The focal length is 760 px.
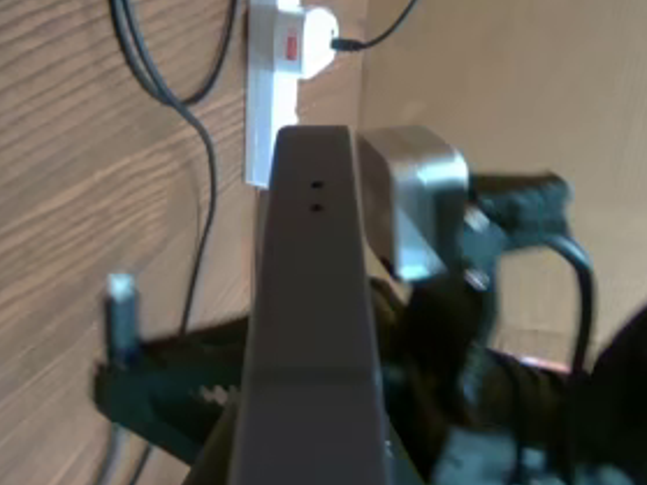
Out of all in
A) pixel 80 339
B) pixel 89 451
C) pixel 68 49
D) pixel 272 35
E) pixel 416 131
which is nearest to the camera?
pixel 416 131

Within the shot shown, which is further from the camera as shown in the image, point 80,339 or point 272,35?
point 272,35

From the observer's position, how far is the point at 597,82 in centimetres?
90.3

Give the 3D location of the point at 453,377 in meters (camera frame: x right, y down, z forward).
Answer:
(0.040, 0.041, 0.239)

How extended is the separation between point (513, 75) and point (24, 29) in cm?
71.8

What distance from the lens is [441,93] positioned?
0.959 metres

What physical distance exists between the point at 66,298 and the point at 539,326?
2.597ft

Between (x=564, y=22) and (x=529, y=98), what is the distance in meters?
0.102

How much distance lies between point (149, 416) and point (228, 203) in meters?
0.380

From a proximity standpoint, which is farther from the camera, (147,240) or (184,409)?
(147,240)

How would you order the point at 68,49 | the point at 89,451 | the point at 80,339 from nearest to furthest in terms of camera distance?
the point at 68,49, the point at 80,339, the point at 89,451

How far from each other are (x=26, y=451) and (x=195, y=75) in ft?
0.813

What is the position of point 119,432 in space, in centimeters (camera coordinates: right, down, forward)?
(-13.2, 12.2, 49.8)

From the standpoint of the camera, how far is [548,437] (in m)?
0.261

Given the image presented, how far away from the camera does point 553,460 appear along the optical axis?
26.0 cm

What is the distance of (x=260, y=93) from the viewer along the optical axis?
23.15 inches

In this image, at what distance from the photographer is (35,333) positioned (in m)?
0.382

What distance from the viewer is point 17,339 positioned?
36.8 cm

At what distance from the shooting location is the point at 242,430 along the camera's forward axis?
0.073 meters

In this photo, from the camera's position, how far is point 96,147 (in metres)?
0.396

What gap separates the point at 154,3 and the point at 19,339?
19.8 cm

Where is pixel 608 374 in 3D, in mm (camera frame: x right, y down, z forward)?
(94, 43, 254)

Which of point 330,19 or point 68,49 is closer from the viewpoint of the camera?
point 68,49
